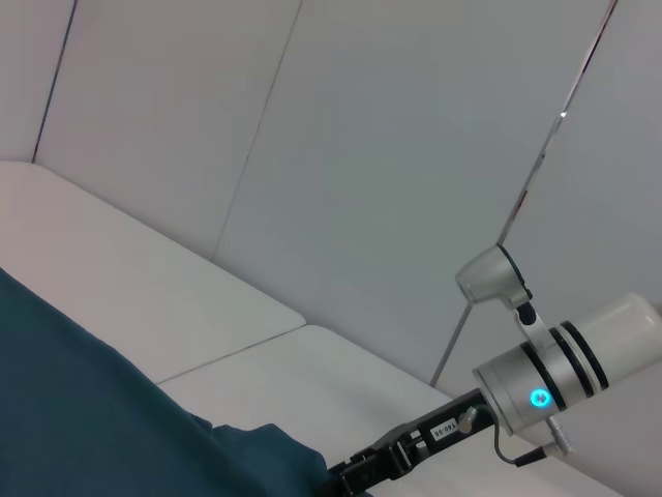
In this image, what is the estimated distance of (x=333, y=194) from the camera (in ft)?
2.918

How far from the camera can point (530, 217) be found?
780 millimetres

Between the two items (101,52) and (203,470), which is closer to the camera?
(203,470)

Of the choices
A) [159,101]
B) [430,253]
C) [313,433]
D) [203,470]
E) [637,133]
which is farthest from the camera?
[159,101]

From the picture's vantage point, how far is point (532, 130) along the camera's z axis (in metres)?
0.768

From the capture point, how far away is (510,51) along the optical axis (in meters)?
0.769

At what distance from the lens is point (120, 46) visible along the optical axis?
1013mm

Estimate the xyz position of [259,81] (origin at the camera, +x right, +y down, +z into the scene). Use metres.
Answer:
(-0.095, -0.250, 0.922)

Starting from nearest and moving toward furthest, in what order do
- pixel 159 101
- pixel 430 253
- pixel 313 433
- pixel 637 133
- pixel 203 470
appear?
pixel 203 470 < pixel 313 433 < pixel 637 133 < pixel 430 253 < pixel 159 101

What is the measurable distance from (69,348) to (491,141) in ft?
1.767

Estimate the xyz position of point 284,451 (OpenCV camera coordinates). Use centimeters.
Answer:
(-3.5, 17.7, 56.0)

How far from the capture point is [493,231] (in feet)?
2.625

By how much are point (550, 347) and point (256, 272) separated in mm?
555

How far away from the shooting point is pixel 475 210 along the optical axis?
2.647 ft

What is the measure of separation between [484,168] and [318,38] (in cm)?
29.4

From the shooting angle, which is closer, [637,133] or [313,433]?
[313,433]

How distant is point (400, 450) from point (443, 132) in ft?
1.487

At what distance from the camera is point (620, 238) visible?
741mm

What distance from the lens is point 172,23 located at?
0.971 metres

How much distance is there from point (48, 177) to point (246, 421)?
2.183 feet

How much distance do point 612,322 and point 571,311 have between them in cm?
32.1

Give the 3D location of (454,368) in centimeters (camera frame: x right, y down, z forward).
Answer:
(17.3, 15.4, 83.8)

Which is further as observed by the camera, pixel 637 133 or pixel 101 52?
pixel 101 52
